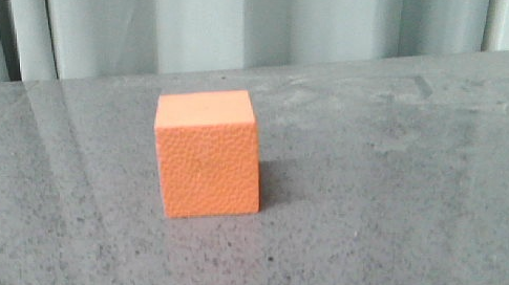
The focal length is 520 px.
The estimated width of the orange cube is six centimetres.
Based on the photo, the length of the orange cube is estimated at eight centimetres.
